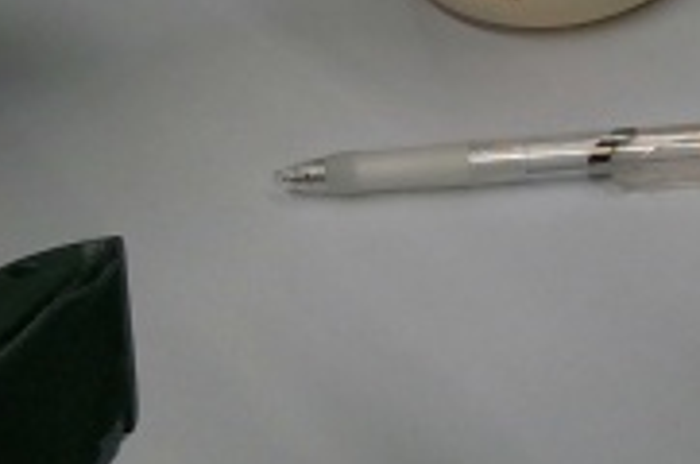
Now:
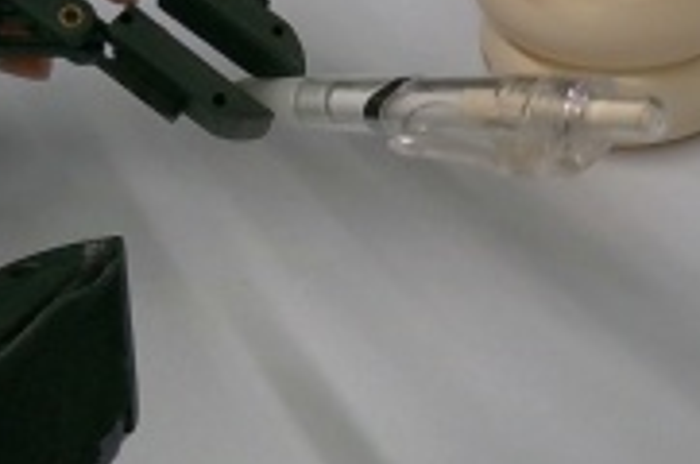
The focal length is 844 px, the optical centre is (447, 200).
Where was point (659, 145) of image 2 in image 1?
[580, 26]
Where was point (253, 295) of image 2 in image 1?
[148, 216]
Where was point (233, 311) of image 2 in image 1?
[126, 235]
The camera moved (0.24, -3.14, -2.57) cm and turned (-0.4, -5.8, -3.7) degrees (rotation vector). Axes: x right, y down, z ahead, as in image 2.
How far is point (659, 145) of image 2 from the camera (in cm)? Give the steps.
Same point in image 1: (580, 26)
Lens distortion: small
Corrected for the turn = (580, 26) rotated by (0.4, 5.8, 3.7) degrees = (681, 28)
Parallax in y = 28 - 145 = -117 px
Pixels from centre = 28 - 200 = -172 px
Depth = (focal length * move down - pixels from centre * move ahead) / parallax = (844 * (-3.14) - (-172) * (-2.57)) / (-117) = (-2650.16 - 442.04) / (-117) = -3092.2 / (-117) = 26.4 cm
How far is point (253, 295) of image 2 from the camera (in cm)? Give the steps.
Same point in image 1: (148, 216)
Lens distortion: small
Corrected for the turn = (148, 216) rotated by (0.4, 5.8, 3.7) degrees = (241, 194)
Parallax in y = 194 - 295 = -101 px
Pixels from centre = 194 - 200 = -6 px
Depth = (focal length * move down - pixels from centre * move ahead) / parallax = (844 * (-3.14) - (-6) * (-2.57)) / (-101) = (-2650.16 - 15.42) / (-101) = -2665.58 / (-101) = 26.4 cm
